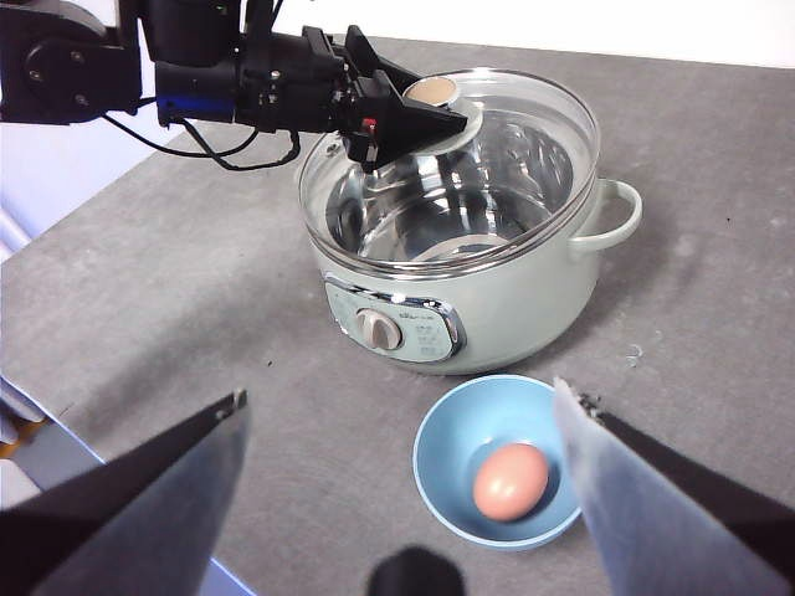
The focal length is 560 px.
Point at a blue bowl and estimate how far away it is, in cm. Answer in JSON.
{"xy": [490, 412], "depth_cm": 41.6}
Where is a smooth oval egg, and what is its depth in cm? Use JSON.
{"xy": [509, 487], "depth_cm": 37.0}
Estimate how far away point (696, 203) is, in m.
0.555
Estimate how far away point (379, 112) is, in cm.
38.7
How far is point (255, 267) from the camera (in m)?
0.640
